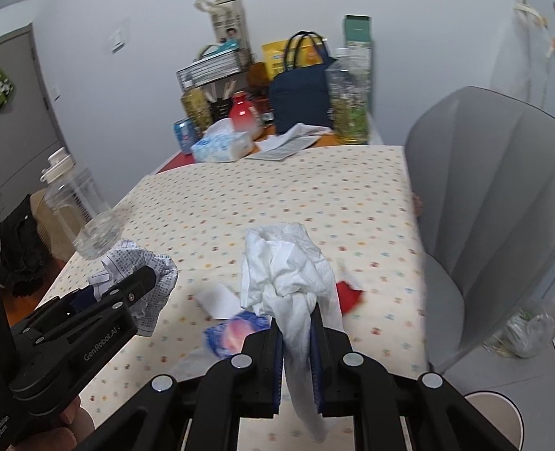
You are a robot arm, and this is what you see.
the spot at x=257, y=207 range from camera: 43 centimeters.
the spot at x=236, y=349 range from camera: 21 centimeters.
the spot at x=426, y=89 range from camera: 77 centimeters.
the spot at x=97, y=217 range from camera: 43 centimeters.
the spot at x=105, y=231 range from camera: 45 centimeters.
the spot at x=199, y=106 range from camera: 79 centimeters.
